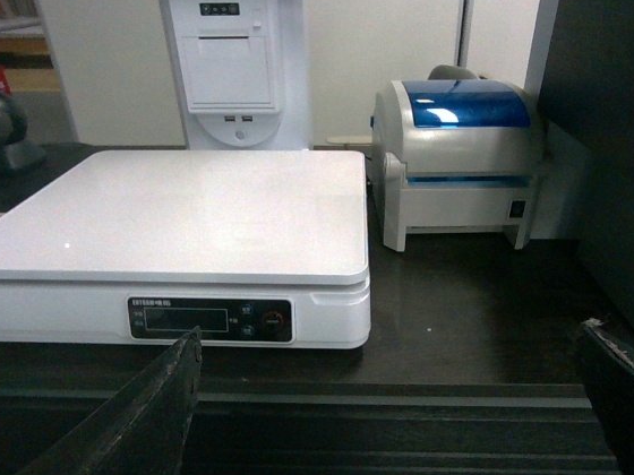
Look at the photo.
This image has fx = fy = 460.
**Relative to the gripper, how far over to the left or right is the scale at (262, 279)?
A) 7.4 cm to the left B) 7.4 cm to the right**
A) 7.4 cm to the left

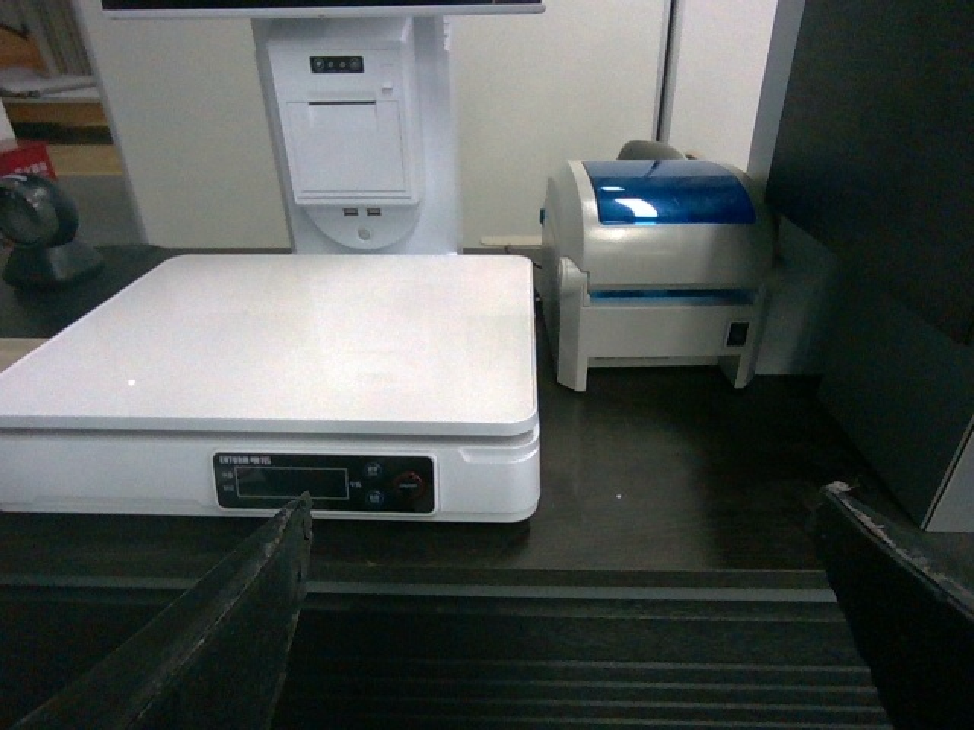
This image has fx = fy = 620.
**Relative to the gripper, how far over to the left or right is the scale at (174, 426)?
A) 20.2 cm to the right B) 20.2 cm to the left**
B) 20.2 cm to the left

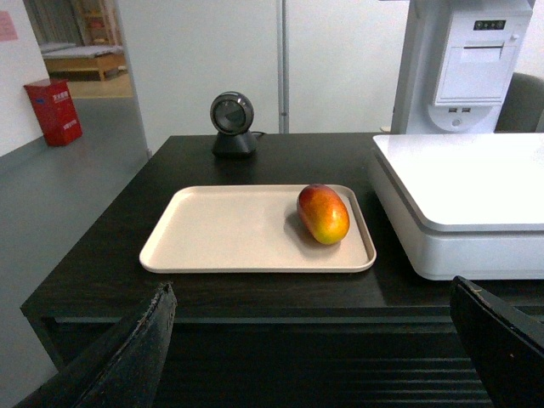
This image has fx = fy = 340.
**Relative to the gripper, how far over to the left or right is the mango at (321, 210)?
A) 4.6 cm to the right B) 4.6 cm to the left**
A) 4.6 cm to the right

